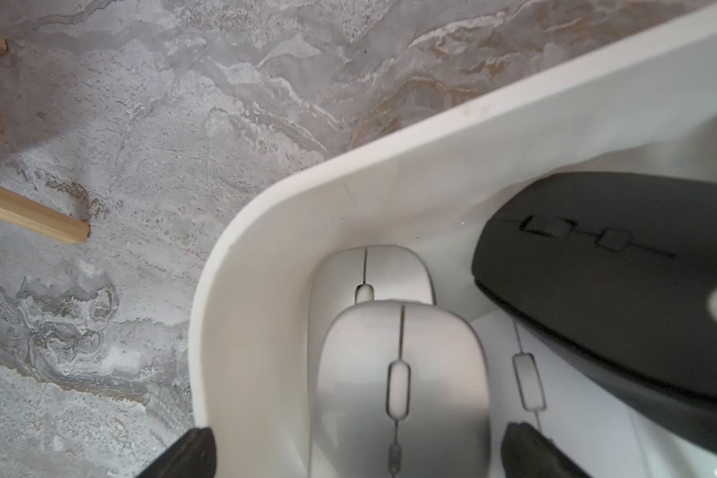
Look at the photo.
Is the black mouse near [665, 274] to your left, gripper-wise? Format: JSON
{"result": false}
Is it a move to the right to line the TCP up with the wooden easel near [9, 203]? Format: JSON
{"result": false}
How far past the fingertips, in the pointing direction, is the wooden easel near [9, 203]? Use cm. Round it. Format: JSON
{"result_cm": 11}
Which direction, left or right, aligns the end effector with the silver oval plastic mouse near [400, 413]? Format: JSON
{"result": "right"}
